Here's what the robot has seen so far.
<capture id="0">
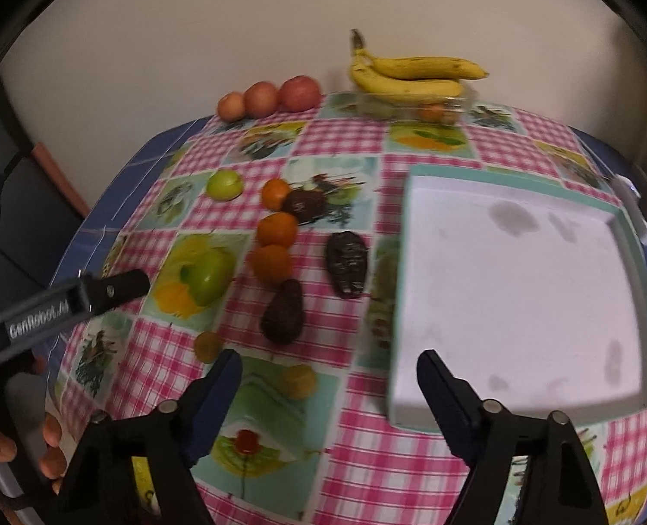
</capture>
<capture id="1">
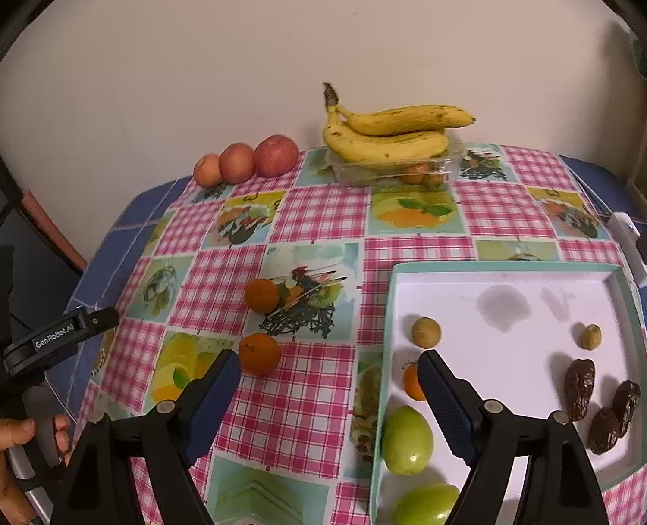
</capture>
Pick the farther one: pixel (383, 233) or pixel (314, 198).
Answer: Pixel (314, 198) is deeper.
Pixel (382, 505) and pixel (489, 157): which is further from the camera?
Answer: I'd go with pixel (489, 157).
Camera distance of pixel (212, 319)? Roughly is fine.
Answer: Roughly 29 centimeters from the viewpoint.
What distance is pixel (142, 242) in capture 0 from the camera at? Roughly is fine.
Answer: 32 centimeters.
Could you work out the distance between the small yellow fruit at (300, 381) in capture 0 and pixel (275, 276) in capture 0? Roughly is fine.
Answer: Around 9 centimeters.
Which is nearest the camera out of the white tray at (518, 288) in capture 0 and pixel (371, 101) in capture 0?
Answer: The white tray at (518, 288) in capture 0 is the nearer one.
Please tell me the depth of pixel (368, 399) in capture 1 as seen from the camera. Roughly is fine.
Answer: I'd estimate 20 centimeters.
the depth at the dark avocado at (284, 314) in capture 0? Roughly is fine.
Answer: Looks like 18 centimeters.
